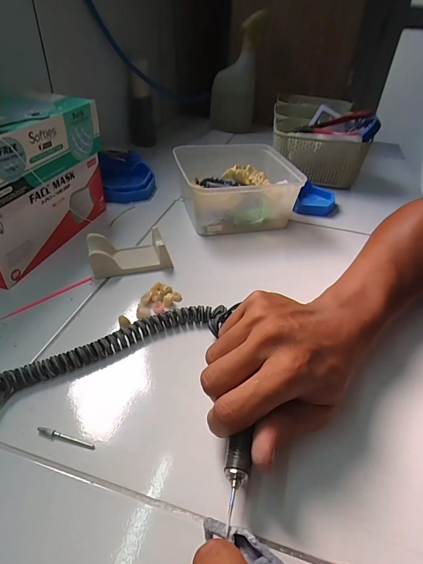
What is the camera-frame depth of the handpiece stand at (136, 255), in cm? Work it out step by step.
Edges: (88, 258), (165, 246)
Real size across the view ≈ 9.2 cm
Apparent size = sqrt((165 - 88)^2 + (258 - 246)^2) = 78 px
Focal length ≈ 340 px
Distance = focal length * real size / apparent size = 340 * 9.2 / 78 = 40.1 cm
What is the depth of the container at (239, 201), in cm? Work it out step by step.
Edges: (179, 180), (306, 180)
Real size across the view ≈ 19.3 cm
Apparent size = 306 - 179 = 127 px
Distance = focal length * real size / apparent size = 340 * 19.3 / 127 = 51.7 cm
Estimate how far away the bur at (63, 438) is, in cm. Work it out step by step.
Edges: (37, 430), (94, 446)
Real size across the view ≈ 4.3 cm
Apparent size = sqrt((94 - 37)^2 + (446 - 430)^2) = 59 px
Distance = focal length * real size / apparent size = 340 * 4.3 / 59 = 24.8 cm
